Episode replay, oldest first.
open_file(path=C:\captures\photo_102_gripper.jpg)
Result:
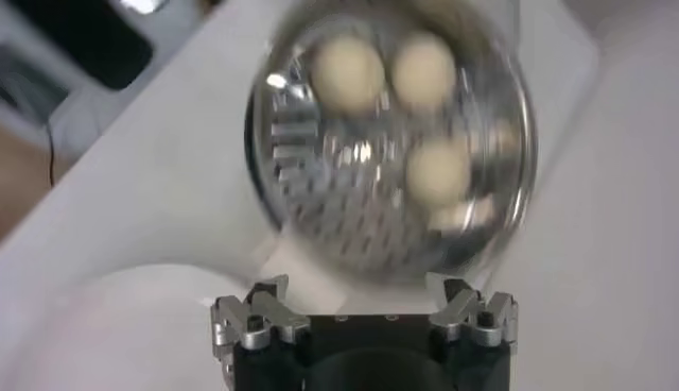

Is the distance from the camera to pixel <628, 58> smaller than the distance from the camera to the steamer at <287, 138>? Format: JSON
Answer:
{"answer": false}
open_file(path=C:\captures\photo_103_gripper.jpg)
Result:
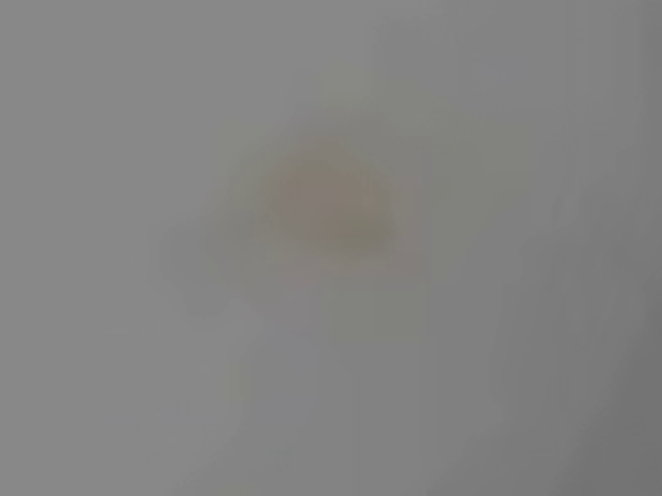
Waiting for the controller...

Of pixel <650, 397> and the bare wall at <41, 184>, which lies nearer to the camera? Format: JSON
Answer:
{"answer": "bare wall at <41, 184>"}
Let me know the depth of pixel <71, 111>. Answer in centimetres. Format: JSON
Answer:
{"answer_cm": 54}
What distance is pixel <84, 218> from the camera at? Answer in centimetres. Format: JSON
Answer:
{"answer_cm": 54}
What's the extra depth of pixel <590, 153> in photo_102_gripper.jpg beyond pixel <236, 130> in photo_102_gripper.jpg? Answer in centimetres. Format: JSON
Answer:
{"answer_cm": 11}
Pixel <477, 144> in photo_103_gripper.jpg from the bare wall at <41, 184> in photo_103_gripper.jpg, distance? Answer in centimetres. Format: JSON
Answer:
{"answer_cm": 22}
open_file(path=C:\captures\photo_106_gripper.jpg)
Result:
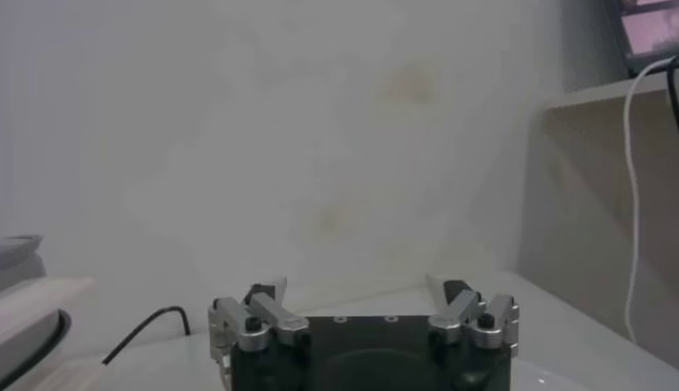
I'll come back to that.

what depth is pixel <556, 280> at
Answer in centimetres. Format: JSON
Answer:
{"answer_cm": 61}
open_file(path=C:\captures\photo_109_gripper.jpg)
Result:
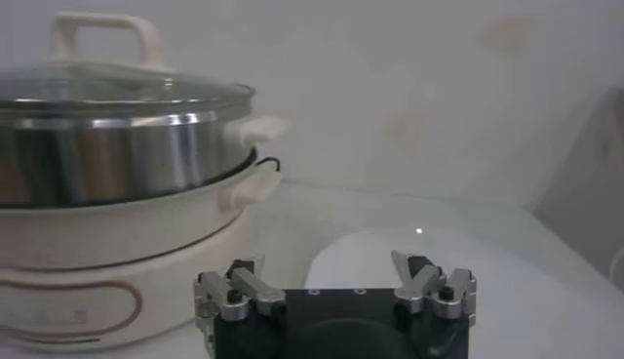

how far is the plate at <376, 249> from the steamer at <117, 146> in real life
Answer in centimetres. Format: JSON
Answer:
{"answer_cm": 34}
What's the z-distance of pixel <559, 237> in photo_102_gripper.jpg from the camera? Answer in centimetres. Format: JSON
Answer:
{"answer_cm": 54}
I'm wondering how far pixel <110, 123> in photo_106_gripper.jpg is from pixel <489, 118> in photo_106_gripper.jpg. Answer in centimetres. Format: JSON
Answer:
{"answer_cm": 57}
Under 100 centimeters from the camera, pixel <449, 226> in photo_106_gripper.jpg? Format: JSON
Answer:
{"answer": true}
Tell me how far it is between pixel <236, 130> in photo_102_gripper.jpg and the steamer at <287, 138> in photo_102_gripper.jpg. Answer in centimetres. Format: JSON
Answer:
{"answer_cm": 16}
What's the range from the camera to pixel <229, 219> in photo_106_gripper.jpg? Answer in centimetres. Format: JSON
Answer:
{"answer_cm": 54}
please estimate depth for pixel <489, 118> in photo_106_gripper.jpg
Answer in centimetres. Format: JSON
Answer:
{"answer_cm": 57}
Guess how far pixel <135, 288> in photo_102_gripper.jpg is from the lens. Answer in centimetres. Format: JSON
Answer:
{"answer_cm": 42}
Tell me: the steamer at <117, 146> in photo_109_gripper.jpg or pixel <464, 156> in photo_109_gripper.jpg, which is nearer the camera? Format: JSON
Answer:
{"answer": "steamer at <117, 146> in photo_109_gripper.jpg"}
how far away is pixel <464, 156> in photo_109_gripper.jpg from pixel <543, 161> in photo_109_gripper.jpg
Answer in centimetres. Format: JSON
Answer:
{"answer_cm": 16}
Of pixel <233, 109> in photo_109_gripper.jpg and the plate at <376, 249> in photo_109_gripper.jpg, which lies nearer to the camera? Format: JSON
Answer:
{"answer": "pixel <233, 109> in photo_109_gripper.jpg"}
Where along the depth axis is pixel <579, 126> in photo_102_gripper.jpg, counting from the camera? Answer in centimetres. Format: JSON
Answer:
{"answer_cm": 65}
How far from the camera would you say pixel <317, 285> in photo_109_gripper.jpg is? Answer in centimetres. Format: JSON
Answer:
{"answer_cm": 36}
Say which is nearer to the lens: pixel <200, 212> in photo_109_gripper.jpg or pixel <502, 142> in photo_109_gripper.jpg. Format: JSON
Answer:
{"answer": "pixel <200, 212> in photo_109_gripper.jpg"}
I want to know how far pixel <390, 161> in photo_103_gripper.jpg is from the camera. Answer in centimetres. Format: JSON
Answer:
{"answer_cm": 59}
